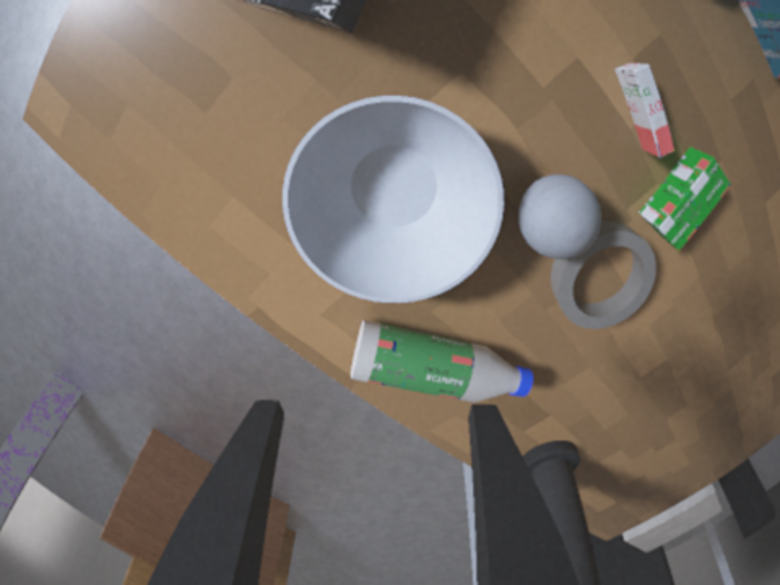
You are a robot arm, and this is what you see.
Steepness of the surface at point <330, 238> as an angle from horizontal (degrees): 51
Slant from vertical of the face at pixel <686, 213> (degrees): 90
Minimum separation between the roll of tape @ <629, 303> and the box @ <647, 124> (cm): 7.1
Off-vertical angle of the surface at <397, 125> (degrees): 42
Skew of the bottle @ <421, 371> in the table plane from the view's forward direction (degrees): 78
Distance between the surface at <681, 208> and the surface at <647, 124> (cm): 7.9
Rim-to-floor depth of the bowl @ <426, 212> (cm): 5.0
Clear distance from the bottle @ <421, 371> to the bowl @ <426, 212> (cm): 4.9
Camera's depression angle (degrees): 58
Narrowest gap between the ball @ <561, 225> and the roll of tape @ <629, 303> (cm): 1.0
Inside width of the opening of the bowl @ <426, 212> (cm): 14.6
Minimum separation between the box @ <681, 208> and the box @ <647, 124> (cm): 3.3
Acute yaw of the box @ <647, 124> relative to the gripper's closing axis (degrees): 60
